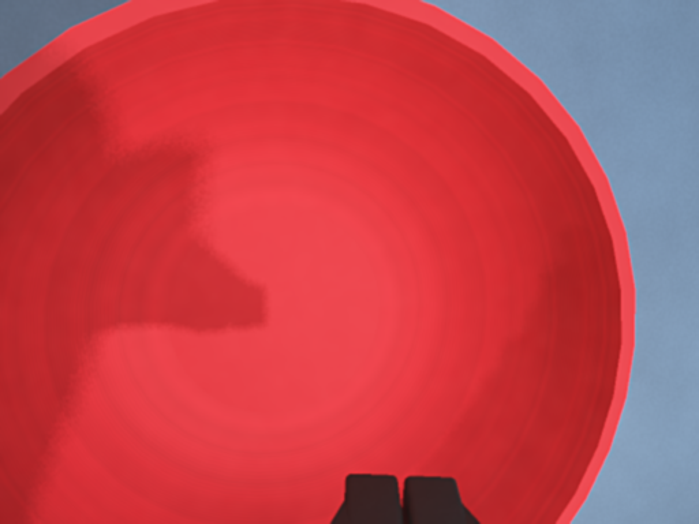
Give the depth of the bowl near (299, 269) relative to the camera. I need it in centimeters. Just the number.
14.0
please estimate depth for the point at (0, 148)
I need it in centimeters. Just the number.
9.1
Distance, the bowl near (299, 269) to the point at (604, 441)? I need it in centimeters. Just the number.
7.3
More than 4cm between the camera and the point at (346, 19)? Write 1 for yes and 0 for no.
1
